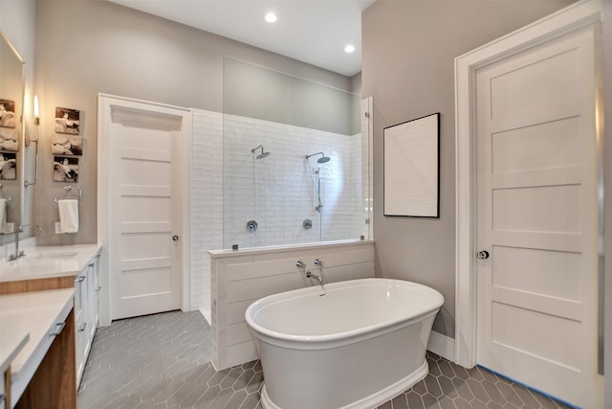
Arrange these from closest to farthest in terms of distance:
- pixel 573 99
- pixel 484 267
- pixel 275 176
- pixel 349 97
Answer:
pixel 573 99, pixel 484 267, pixel 275 176, pixel 349 97

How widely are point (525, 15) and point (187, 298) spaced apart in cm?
393

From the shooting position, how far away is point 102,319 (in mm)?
2896

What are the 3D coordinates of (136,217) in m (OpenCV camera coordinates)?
(-1.90, 0.15, 3.15)

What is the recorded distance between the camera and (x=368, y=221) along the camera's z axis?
9.73 feet

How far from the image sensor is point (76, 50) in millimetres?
2807

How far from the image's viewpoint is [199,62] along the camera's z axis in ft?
11.3

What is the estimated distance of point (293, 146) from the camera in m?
2.71

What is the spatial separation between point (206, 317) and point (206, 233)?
37.5 inches

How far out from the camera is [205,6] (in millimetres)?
3010

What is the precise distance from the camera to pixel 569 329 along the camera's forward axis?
5.67 ft

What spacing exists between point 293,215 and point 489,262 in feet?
5.38

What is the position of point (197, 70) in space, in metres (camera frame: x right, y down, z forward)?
(-1.32, -1.63, 3.42)

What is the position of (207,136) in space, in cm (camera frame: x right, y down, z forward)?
(-119, -83, 343)

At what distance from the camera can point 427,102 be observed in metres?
2.40

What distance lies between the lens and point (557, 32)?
5.63ft

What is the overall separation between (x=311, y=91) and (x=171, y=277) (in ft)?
8.66

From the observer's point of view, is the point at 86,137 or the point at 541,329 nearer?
the point at 541,329

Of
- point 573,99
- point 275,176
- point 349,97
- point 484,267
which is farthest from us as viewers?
point 349,97

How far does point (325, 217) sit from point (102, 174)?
2307 millimetres

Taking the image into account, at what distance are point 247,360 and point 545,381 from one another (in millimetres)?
2063

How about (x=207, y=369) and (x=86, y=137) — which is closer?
(x=207, y=369)
